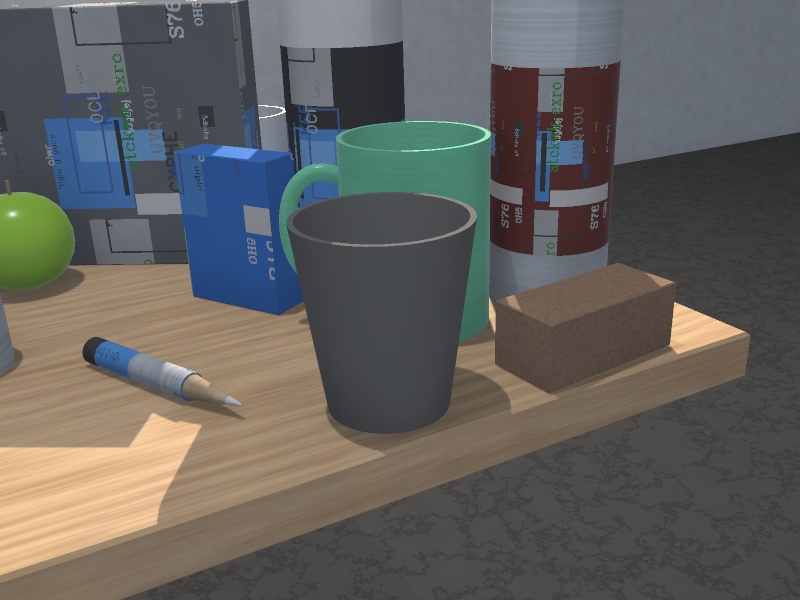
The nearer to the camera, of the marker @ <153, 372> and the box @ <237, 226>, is the marker.
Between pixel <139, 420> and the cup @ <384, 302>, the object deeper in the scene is pixel <139, 420>.
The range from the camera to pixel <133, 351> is 17.9 inches.
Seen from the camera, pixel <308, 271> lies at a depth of 14.6 inches.
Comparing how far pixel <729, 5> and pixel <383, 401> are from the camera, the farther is pixel <729, 5>.
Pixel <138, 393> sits 17.4 inches from the camera.
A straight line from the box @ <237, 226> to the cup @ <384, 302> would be 7.7 inches long.
